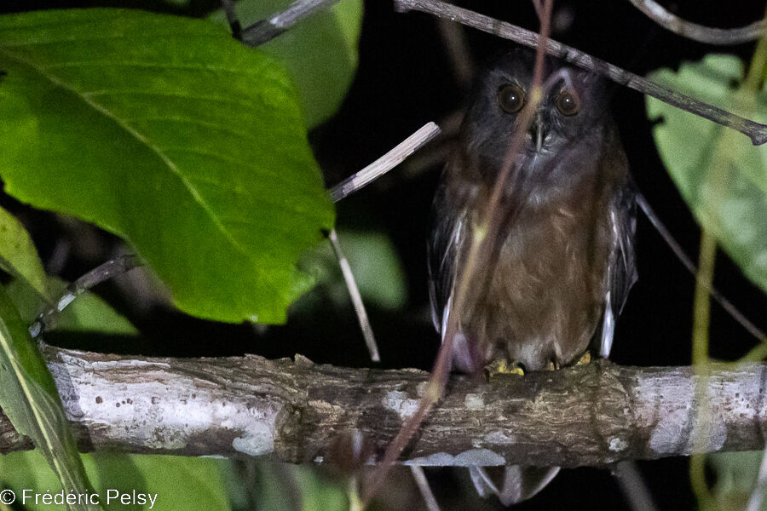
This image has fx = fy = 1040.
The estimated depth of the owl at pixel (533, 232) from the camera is 45cm.
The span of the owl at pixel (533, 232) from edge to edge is 9cm.
